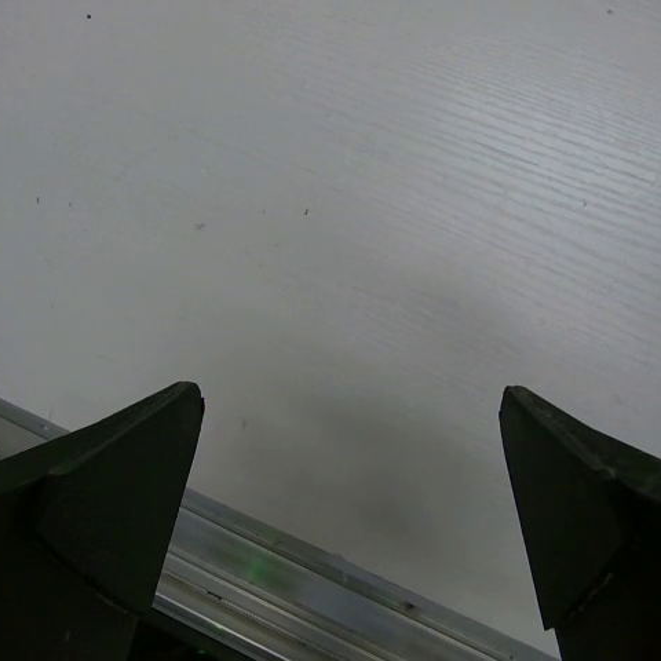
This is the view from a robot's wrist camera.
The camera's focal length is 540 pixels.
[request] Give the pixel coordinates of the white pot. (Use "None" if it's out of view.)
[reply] None
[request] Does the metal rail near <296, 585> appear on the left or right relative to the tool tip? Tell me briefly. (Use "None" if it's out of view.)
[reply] Left, no doubt.
